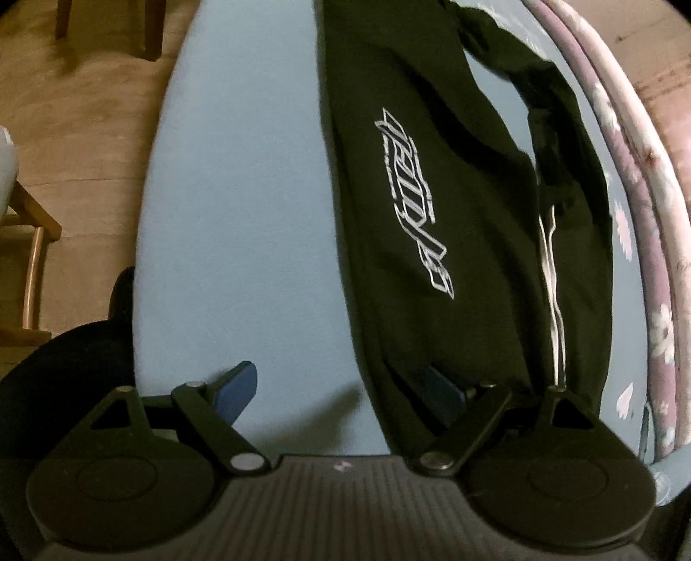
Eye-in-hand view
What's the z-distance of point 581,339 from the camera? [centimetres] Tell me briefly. Seen from the camera, point 581,339 lies at a depth of 31.9 cm.
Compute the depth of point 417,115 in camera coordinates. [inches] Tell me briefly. Looking through the camera, point 417,115 is about 9.6 in away.
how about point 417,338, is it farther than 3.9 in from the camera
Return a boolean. true
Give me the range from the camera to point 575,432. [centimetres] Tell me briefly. The camera is separated from point 575,432 by 5.9 cm.
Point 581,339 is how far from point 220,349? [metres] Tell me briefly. From point 220,349 to point 581,339 it is 0.392 m.
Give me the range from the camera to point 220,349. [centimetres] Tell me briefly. Point 220,349 is at a depth of 16.5 cm.
